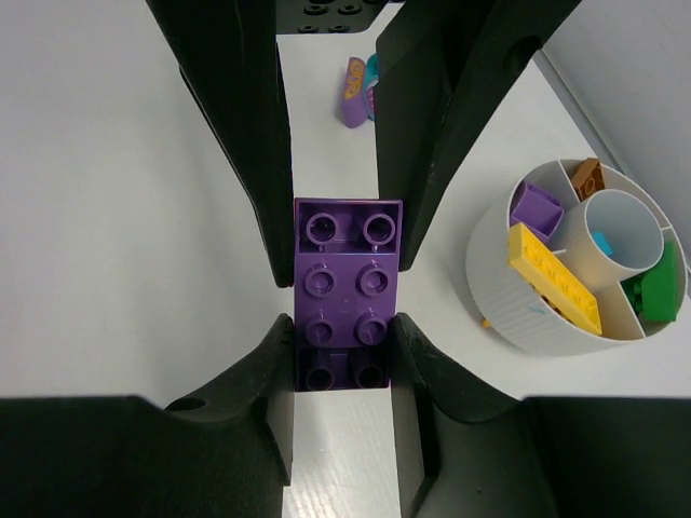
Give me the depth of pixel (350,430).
about 12.4 inches

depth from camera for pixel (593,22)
about 20.3 inches

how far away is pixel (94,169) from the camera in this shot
about 13.9 inches

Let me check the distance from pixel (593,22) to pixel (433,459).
about 24.4 inches

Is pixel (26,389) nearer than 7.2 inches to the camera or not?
no

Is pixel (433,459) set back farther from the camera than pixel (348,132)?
no

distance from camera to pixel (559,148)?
about 18.4 inches

